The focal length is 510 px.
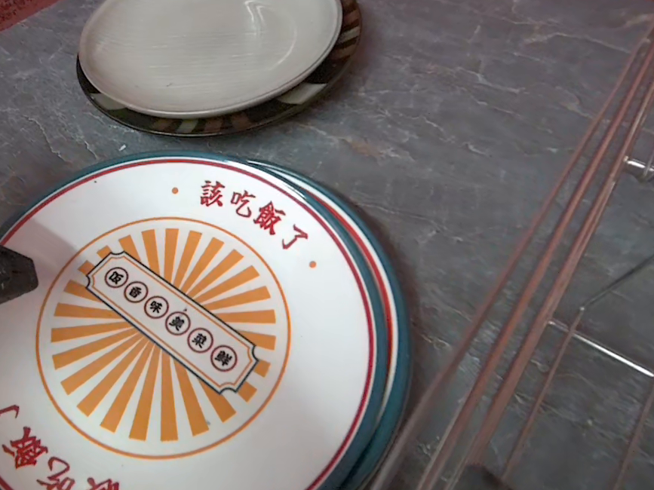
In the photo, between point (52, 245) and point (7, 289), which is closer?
point (7, 289)

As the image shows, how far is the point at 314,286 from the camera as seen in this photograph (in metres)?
0.256

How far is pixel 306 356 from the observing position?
239 millimetres

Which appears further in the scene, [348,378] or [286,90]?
[286,90]

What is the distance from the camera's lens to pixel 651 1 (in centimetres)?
44.3

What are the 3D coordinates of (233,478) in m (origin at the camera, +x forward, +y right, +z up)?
(0.208, -0.039, -0.088)

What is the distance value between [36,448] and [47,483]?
1.6 centimetres

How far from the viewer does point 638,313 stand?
292mm

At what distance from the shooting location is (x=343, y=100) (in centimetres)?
37.9

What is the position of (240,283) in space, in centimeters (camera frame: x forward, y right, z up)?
(26.1, -4.6, -1.9)

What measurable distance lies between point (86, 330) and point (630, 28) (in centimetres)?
42.1

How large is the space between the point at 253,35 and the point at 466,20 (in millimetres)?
168

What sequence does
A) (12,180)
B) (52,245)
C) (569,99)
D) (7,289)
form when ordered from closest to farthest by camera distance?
(7,289)
(52,245)
(12,180)
(569,99)

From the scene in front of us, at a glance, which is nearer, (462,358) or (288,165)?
(462,358)

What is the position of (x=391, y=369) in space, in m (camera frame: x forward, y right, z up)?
(0.230, 0.024, -0.048)

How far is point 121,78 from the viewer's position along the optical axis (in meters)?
0.355

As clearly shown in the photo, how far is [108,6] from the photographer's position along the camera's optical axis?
0.390 meters

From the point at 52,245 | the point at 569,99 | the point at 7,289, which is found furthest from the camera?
the point at 569,99

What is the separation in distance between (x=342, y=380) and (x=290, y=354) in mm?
26

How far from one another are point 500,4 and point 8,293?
1.374 feet

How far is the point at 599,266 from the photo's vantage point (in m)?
0.306

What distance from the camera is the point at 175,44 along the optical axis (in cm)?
38.8

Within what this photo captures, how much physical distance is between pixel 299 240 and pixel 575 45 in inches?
10.65
